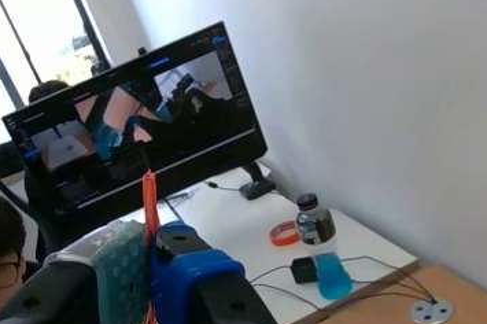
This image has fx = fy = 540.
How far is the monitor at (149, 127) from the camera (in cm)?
142.7
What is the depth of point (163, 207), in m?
1.890
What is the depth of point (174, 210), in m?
1.860
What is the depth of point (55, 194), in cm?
143.6
